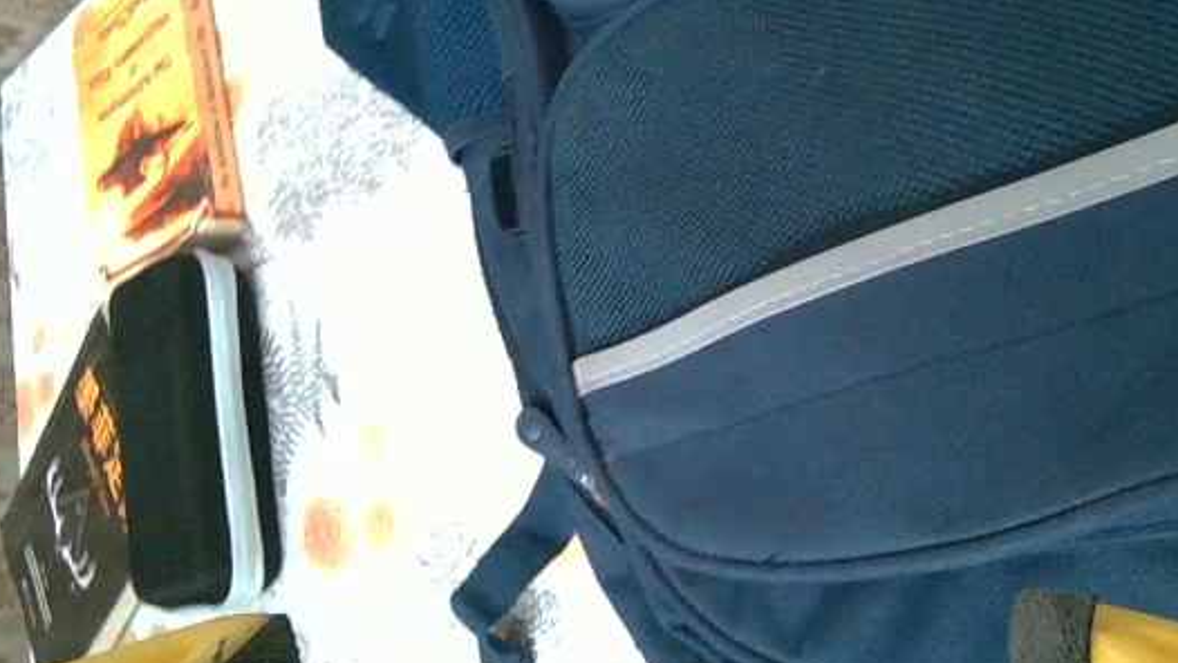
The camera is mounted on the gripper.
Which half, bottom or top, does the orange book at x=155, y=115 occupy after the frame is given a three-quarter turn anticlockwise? top
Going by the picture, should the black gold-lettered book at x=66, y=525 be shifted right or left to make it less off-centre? right
